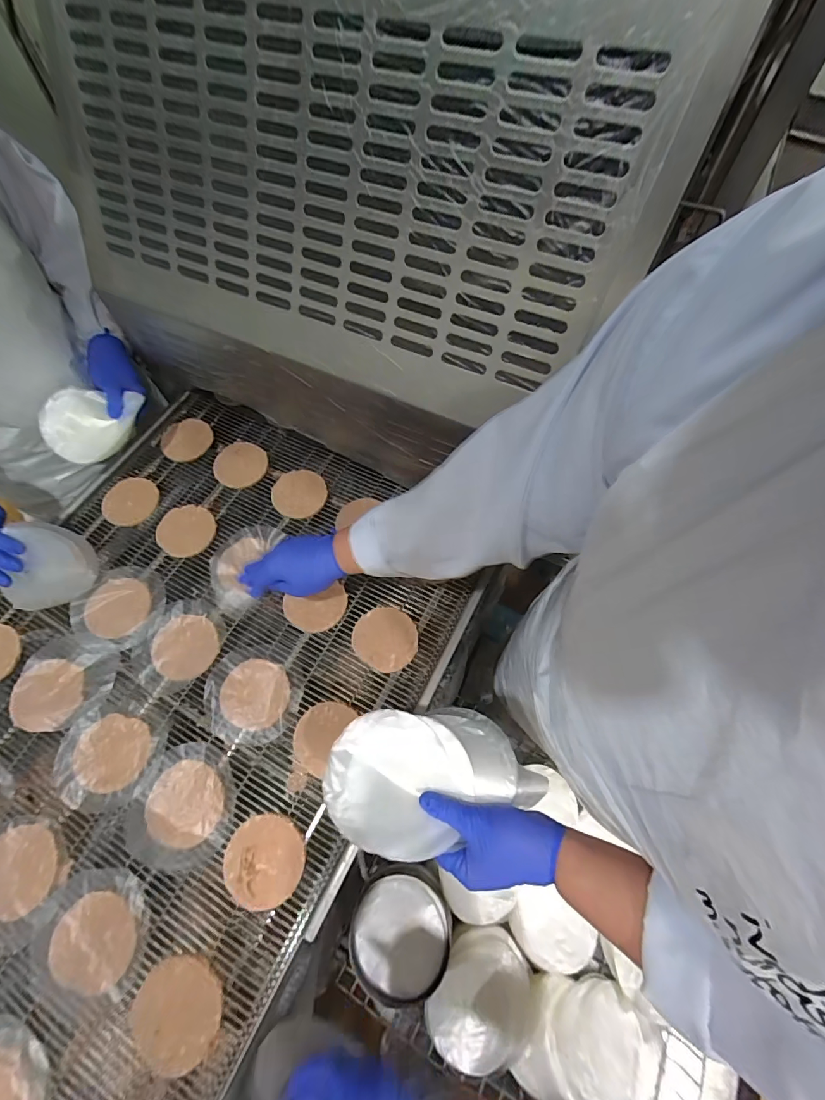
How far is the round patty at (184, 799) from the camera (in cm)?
47.2
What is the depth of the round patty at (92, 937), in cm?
42.3
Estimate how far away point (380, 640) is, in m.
0.540
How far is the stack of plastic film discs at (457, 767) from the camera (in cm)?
40.9
